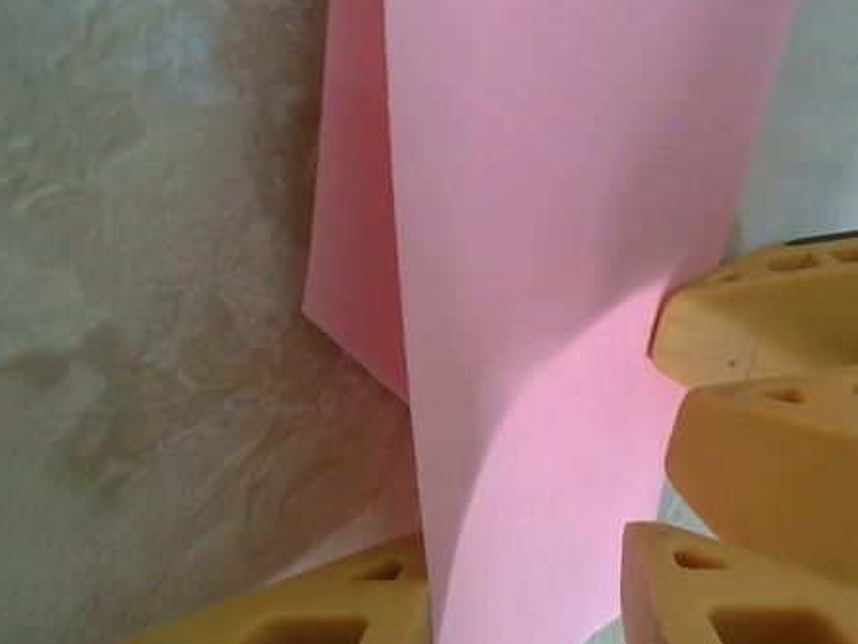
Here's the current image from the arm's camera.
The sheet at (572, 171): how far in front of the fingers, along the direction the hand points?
About 0.034 meters, forward only.

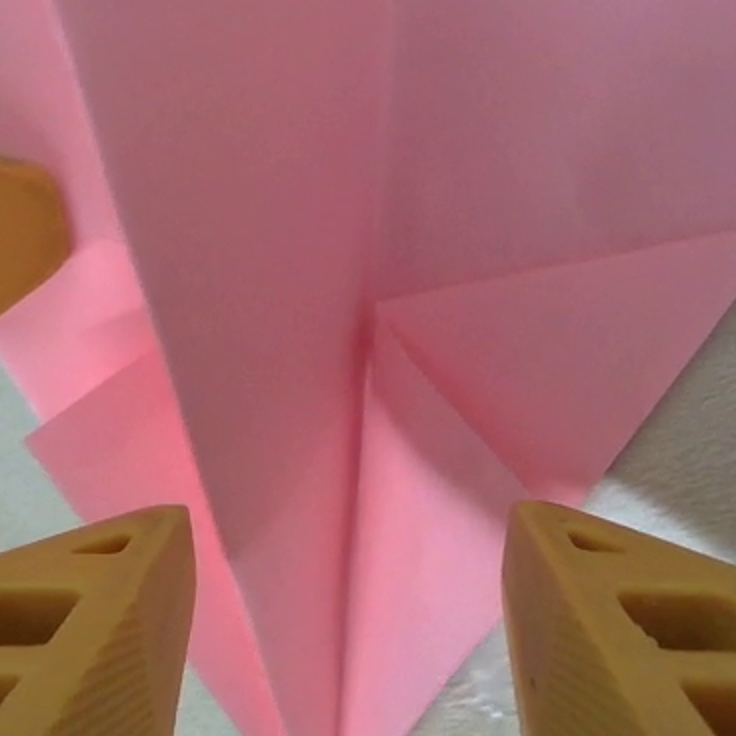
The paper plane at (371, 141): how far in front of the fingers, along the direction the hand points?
About 0.038 meters, forward only.

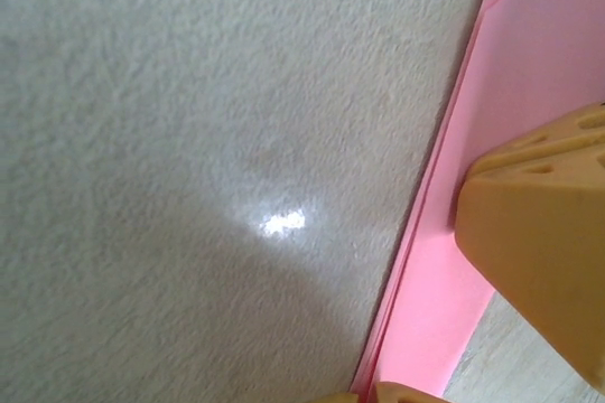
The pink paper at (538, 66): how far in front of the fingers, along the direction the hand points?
About 0.025 meters, forward only.

